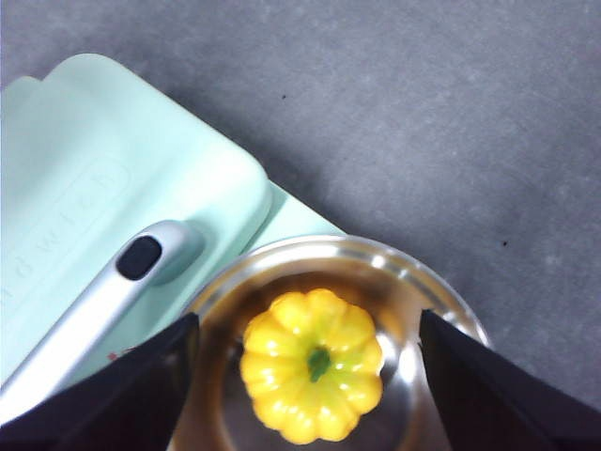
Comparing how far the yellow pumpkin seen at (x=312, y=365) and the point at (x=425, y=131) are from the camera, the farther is the point at (x=425, y=131).
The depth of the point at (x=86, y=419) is 72 millimetres.
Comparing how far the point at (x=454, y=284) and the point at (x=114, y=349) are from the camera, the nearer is the point at (x=114, y=349).
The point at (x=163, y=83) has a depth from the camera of 371 millimetres.
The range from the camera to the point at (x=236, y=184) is 256 millimetres.
